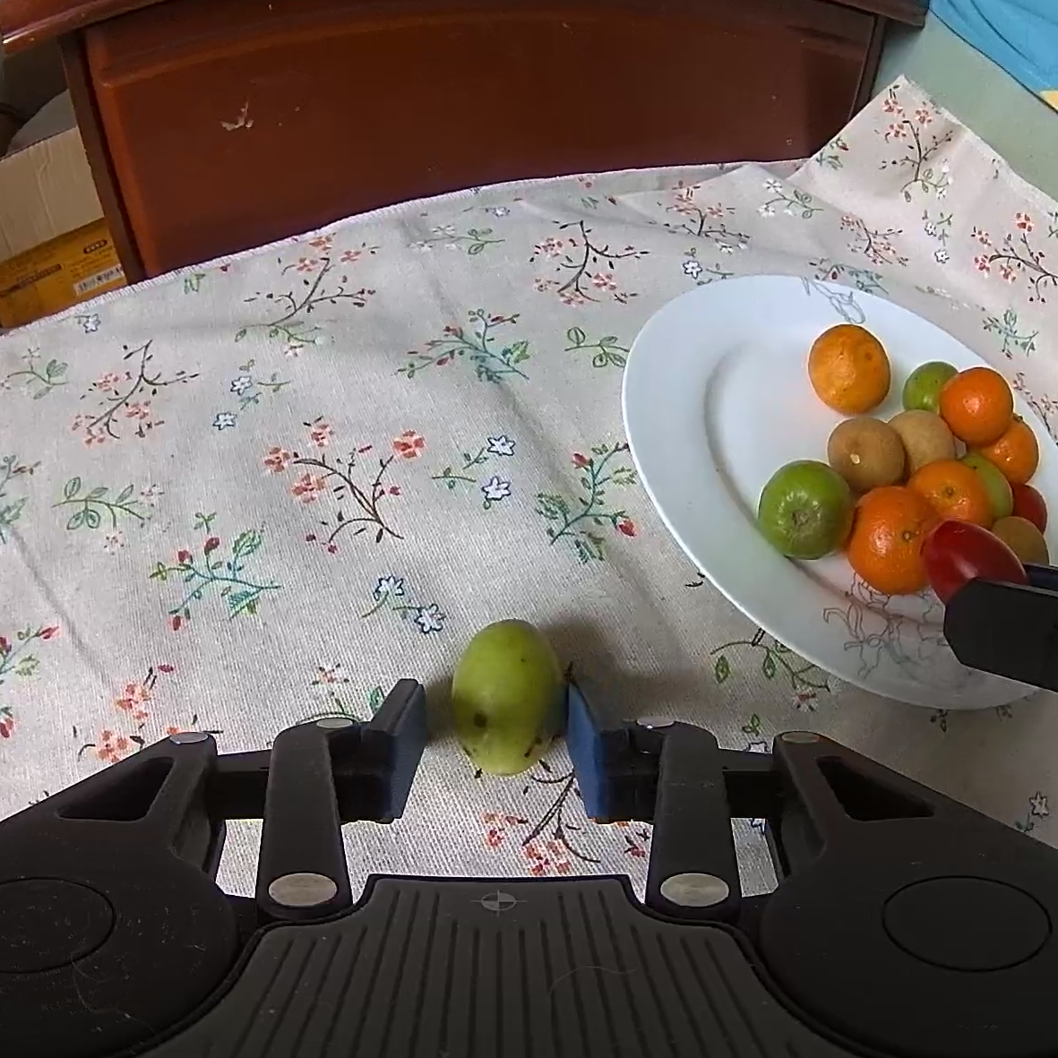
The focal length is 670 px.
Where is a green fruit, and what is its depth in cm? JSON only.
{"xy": [506, 696], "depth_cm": 14.8}
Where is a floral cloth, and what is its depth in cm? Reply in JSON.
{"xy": [229, 470], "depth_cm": 21.3}
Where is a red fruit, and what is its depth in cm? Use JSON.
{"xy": [969, 554], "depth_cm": 11.9}
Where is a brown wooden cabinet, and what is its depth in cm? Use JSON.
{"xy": [462, 104], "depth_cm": 27.3}
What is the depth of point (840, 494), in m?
0.174
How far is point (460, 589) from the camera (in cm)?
19.0
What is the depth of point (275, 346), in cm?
24.5
